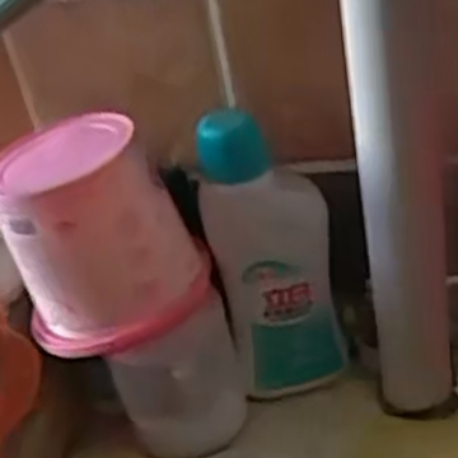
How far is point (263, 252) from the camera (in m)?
0.72
